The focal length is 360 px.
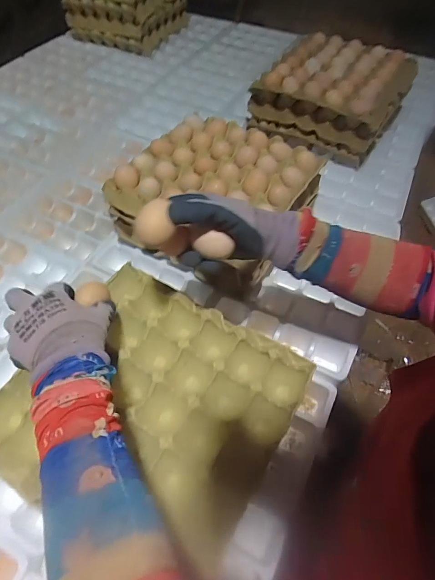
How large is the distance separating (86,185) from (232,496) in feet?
2.238

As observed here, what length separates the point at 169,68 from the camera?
104.9 centimetres

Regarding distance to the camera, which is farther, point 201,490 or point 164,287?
point 164,287

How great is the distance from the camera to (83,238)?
0.696m

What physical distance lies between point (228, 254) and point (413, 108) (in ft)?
2.992

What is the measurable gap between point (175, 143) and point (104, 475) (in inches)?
23.96

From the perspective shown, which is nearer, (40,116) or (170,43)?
(40,116)

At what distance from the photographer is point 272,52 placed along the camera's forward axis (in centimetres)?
122.6

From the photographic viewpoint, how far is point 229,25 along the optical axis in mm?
1216

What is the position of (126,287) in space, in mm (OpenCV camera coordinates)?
(-124, -3, 490)

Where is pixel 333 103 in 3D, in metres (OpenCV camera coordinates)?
(0.239, -0.385, 0.738)

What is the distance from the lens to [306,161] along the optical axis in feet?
2.037

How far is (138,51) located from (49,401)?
1171mm

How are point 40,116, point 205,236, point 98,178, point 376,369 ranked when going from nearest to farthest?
point 205,236 → point 98,178 → point 40,116 → point 376,369

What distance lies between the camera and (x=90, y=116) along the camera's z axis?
3.131 feet

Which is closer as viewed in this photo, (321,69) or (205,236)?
(205,236)

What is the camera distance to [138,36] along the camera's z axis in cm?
106.1

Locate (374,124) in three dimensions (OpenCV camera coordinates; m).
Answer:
(0.325, -0.342, 0.742)

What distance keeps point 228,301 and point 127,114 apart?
0.626 m

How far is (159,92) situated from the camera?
0.997 m

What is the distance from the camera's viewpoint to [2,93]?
1.019m

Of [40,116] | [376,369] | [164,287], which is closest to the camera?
[164,287]

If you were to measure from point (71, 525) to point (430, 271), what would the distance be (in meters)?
0.390
